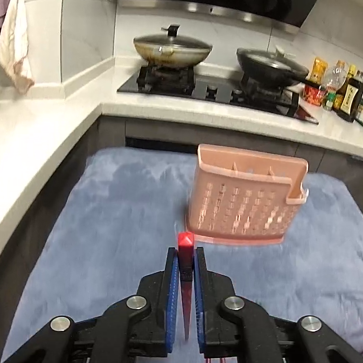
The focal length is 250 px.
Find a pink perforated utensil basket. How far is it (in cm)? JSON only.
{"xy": [246, 205], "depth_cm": 36.7}
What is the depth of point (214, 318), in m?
0.071
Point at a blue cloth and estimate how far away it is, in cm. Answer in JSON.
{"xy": [112, 250], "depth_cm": 38.0}
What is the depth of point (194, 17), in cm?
101.5
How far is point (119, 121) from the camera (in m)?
0.765
